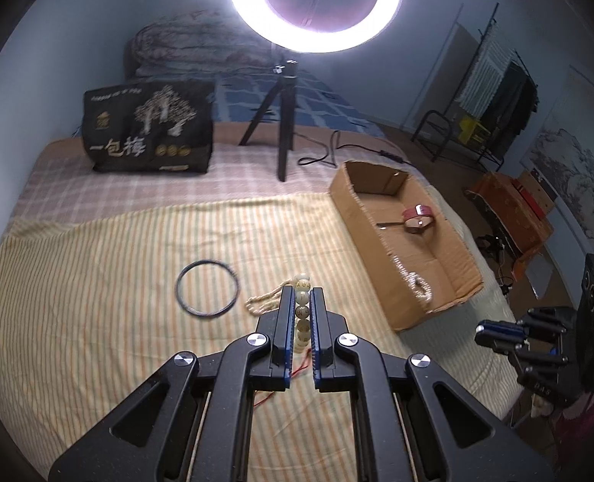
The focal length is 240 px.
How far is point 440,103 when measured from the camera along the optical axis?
175.0 cm

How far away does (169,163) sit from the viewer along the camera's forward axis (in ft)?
1.033

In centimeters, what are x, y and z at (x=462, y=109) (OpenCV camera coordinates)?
(158.0, -124.4, 157.4)

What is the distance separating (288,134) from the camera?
1.191 ft

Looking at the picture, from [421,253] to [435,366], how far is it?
341 mm

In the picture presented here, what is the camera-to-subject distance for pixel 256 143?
1.469 feet

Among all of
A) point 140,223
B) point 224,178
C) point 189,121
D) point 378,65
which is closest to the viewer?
point 140,223

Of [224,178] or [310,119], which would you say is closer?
[224,178]

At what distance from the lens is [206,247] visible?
0.887 ft

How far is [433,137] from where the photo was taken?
2029 mm

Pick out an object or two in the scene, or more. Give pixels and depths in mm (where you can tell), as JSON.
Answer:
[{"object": "beaded bracelet", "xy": [302, 299]}, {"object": "dark bangle", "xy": [207, 290]}, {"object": "striped cloth", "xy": [108, 299], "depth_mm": 190}]

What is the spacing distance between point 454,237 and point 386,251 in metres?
0.179

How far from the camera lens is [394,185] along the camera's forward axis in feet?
1.399

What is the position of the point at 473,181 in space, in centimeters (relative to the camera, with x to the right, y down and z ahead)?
(170.6, -56.0, 175.9)

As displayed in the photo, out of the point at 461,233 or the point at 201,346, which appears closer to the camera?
the point at 201,346

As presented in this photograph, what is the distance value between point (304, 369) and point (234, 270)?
0.134 meters

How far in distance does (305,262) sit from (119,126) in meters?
0.351

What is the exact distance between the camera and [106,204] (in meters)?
0.259
